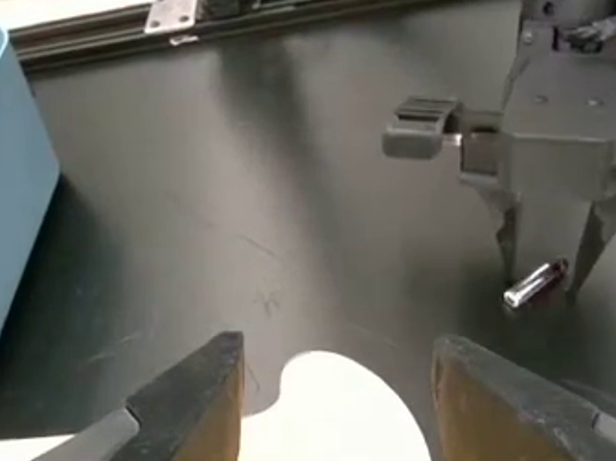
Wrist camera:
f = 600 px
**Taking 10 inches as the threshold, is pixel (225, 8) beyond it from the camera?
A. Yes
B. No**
A.

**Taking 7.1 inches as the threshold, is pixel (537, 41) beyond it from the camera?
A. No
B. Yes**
B.

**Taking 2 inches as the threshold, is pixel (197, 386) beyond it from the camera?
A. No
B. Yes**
B.

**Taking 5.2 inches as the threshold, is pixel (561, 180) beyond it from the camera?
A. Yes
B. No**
A.

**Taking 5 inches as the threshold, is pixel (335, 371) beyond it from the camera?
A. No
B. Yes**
B.

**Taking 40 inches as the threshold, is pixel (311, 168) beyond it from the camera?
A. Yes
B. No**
B.

